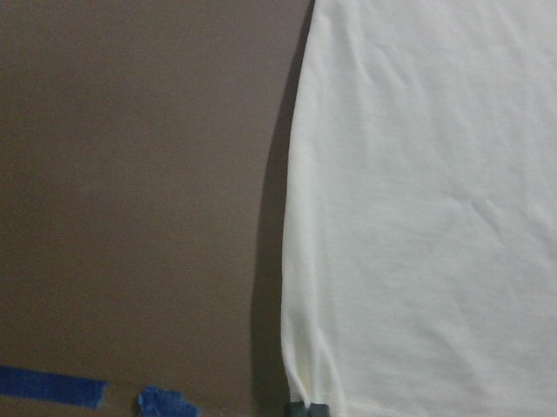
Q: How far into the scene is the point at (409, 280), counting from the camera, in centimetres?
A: 18.8
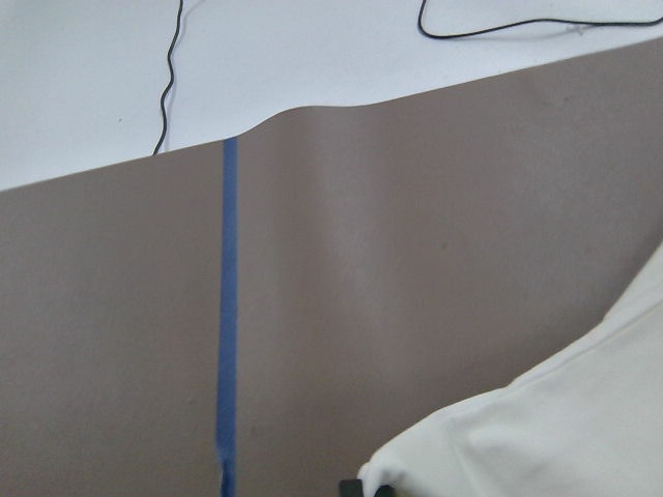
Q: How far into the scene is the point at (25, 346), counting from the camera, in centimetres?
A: 27.9
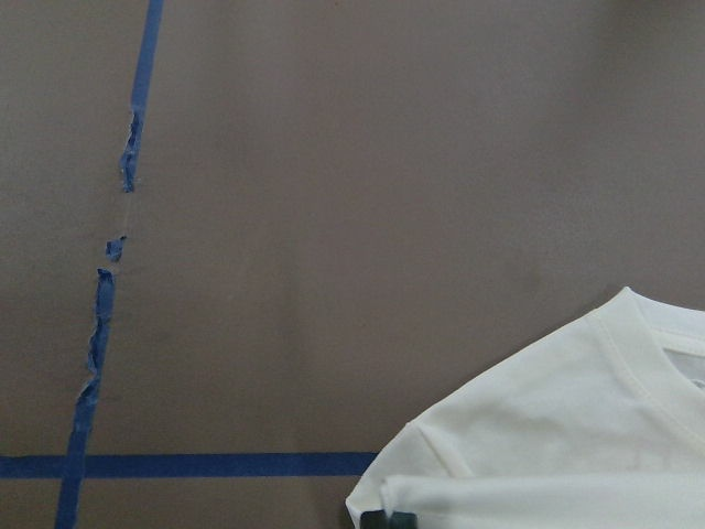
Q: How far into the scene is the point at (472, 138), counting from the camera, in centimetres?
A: 30.3
